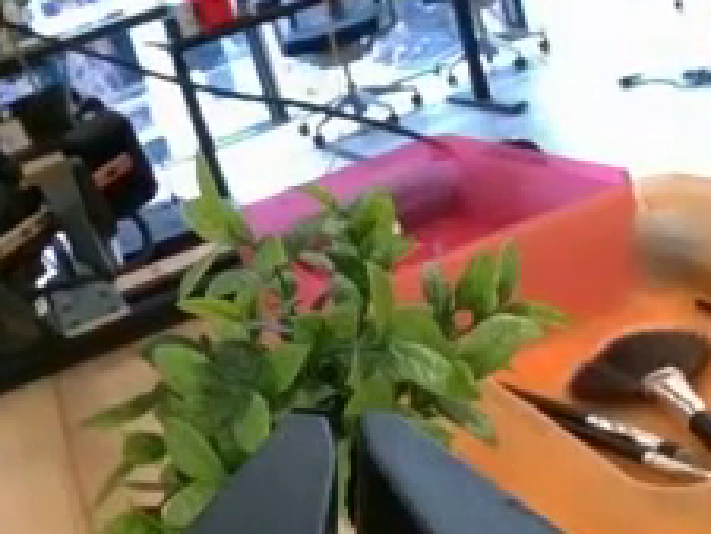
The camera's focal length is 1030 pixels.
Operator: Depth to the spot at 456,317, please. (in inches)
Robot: Around 14.5 inches.
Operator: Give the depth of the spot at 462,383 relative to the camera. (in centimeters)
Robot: 33.1 centimeters from the camera.
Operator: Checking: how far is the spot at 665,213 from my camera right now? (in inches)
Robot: Approximately 22.4 inches.
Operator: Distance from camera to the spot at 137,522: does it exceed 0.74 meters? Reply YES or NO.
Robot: NO
